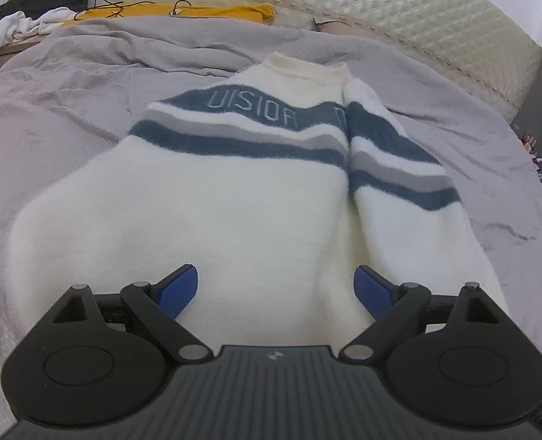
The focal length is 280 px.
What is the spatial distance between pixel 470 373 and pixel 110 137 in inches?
14.69

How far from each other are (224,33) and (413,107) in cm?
48.5

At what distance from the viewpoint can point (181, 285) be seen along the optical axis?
0.403 ft

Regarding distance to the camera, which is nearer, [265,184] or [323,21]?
[265,184]

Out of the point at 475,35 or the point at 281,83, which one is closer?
the point at 281,83

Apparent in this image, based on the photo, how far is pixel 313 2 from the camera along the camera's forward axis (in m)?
0.704

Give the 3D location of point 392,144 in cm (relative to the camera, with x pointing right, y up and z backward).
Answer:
(17.1, 10.5, -36.3)

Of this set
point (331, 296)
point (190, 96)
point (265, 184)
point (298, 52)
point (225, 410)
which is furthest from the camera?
point (298, 52)

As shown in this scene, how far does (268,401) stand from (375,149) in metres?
0.348

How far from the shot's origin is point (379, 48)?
57.0 cm

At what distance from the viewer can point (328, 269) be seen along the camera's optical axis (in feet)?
0.736

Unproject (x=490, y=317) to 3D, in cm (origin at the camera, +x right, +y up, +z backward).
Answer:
(7.2, -3.4, -6.8)

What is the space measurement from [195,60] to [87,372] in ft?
1.966

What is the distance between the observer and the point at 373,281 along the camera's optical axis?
4.67 inches

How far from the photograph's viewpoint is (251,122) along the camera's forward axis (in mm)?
339

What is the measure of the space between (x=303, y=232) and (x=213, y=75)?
443 mm

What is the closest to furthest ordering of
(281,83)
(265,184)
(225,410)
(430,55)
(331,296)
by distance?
(225,410) < (331,296) < (265,184) < (281,83) < (430,55)

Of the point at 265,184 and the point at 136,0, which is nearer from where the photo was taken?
the point at 265,184

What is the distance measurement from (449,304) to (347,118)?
0.352 metres

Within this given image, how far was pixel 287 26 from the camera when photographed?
2.500 feet

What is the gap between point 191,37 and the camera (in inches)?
20.25

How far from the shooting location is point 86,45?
417mm

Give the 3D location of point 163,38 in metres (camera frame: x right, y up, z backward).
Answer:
(-0.240, 0.393, -0.490)
